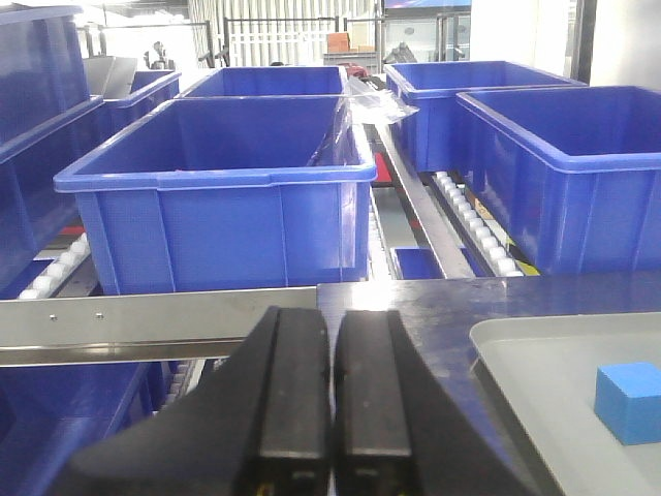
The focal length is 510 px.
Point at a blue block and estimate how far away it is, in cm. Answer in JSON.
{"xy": [629, 401], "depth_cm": 30.3}
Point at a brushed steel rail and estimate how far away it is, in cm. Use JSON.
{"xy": [146, 315], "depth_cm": 61.0}
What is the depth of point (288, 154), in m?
0.998
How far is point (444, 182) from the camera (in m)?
0.996
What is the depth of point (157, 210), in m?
0.569
